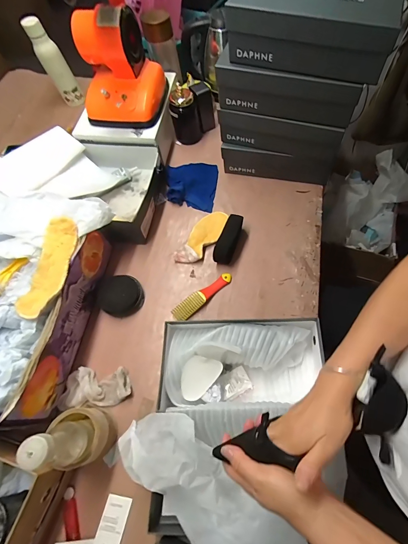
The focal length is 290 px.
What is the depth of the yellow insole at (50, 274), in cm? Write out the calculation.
Opposite edges: (70, 218), (28, 319)
True span ≈ 20.6 cm
Apparent span = √((70 − 28)² + (319 − 218)²) = 109 px
Distance = focal length × true span / apparent span = 290 × 20.6 / 109 = 54.8 cm
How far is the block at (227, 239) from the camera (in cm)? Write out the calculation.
Opposite edges: (236, 214), (219, 264)
True span ≈ 12.9 cm
Apparent span = √((236 − 219)² + (264 − 214)²) = 53 px
Distance = focal length × true span / apparent span = 290 × 12.9 / 53 = 70.6 cm
